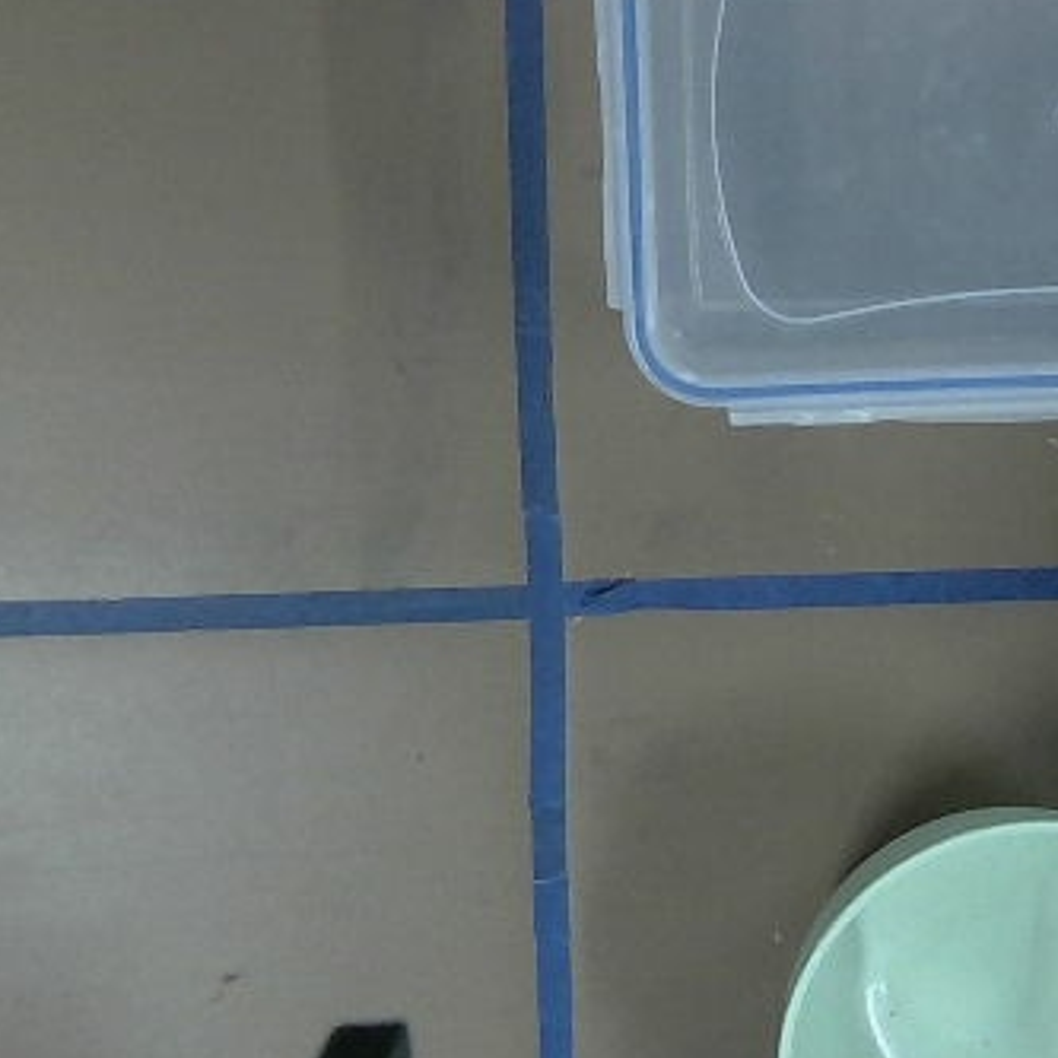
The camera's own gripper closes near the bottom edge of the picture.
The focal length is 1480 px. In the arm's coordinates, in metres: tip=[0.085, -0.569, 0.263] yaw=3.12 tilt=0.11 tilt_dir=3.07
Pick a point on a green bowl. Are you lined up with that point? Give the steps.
Green bowl: at (1024, 1008)
Where the gripper would land: (683, 609)
Offset right in the image ≈ 0.103 m
Offset up in the image ≈ -0.129 m
Image right, in the arm's axes = (cos(yaw), sin(yaw)) = (cos(3.12), sin(3.12)) = (-1.000, 0.022)
Image up, in the arm's axes = (-sin(yaw), cos(yaw)) = (-0.022, -1.000)
Move = offset right · image right + offset up · image up = 0.103 · (-1.000, 0.022) + (-0.129) · (-0.022, -1.000) = (-0.100, 0.131) m
Target = tip + move = (0.085, -0.569) + (-0.100, 0.131) = (-0.015, -0.438) m
Length of the move = √((-0.100)² + 0.131²) = 0.165 m
Lined up (within 0.02 m)? 0.165 ≥ 0.02, so no
